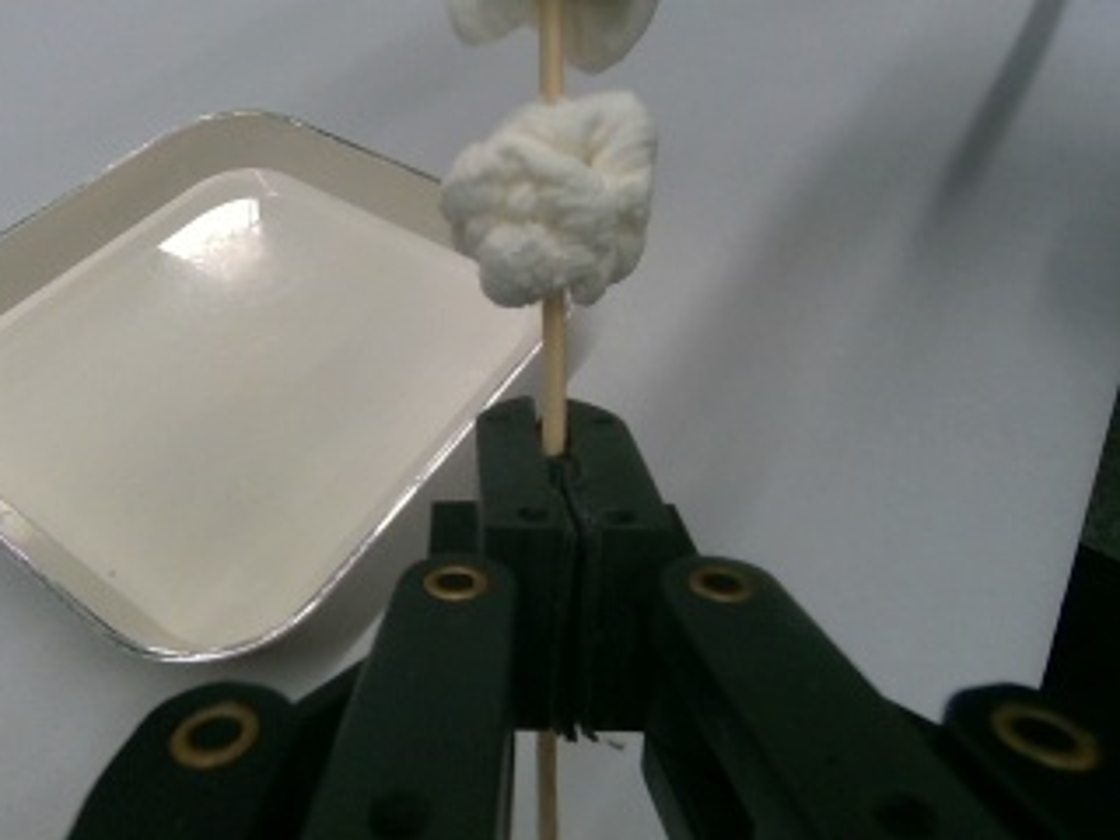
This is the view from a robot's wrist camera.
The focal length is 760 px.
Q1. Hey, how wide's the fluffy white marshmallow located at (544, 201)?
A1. 2.4 centimeters

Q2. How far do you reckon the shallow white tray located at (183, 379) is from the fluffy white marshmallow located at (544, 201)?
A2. 14.3 centimeters

